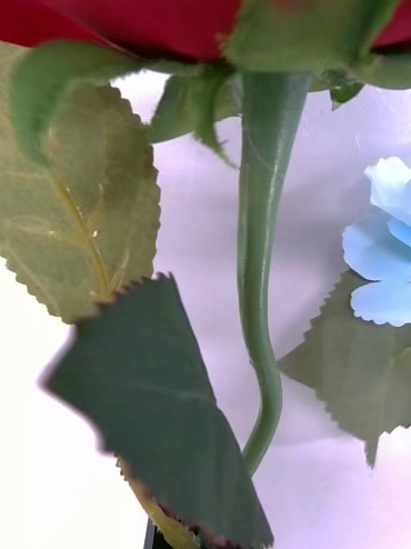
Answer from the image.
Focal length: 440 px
Q1. Using depth, how far is the spot at <170, 168> from the spot at <42, 542>, in cm?
A1. Around 16.0 centimeters.

Q2. distance from camera to the spot at <328, 189>, in cm?
A2. Around 15.4 centimeters.

Q3. Where along the depth axis is the spot at <170, 168>, counting from the camera, in cm?
A3. Around 14.4 centimeters.

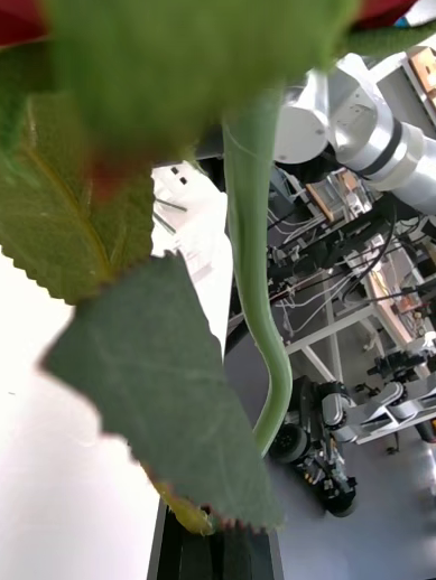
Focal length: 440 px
Q4. Using depth, how far is the spot at <435, 343> from the spot at <304, 503>, in cm?
A4. Around 102.7 centimeters.

Q5. distance from camera to the spot at <318, 482>, in cm?
A5. Around 230.2 centimeters.

Q6. Where along the depth axis is the spot at <0, 417>, counting from the camera, in cm?
A6. Around 39.7 centimeters.

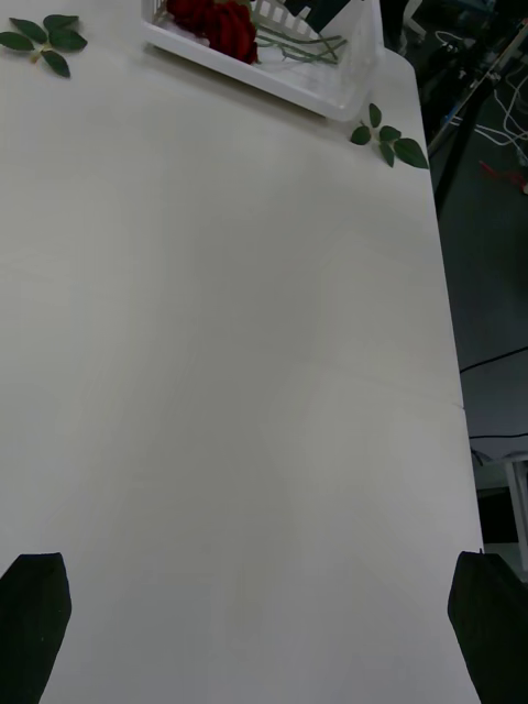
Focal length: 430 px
Q7. Using depth, how far is the spot at <80, 431> from the spot at <488, 135>, in cm?
A7. Around 320.5 centimeters.

Q8. distance from camera to the spot at <240, 292>, in cm?
A8. Around 46.5 centimeters.

Q9. Where along the depth axis is the spot at <356, 289>, counting from the camera, in cm?
A9. Around 52.7 centimeters.

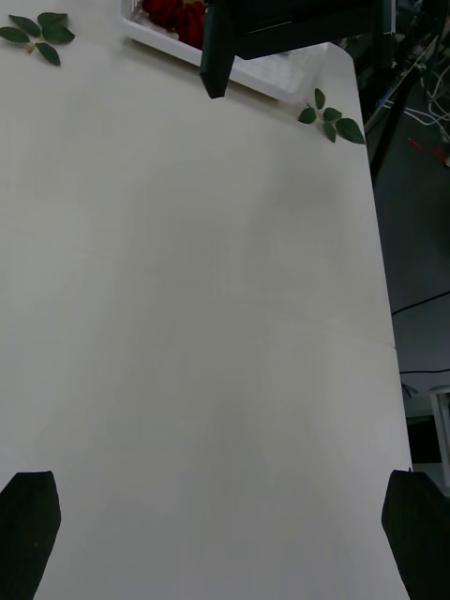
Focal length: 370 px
Q10. Using depth, how far is the spot at <272, 42> from the spot at <125, 582>, in cm?
A10. Around 41.4 centimeters.

Q11. distance from camera to the spot at <52, 307>, in cm?
A11. Around 36.3 centimeters.

Q12. Where along the depth axis is the spot at <125, 582>, counting from the camera, in cm?
A12. Around 27.7 centimeters.

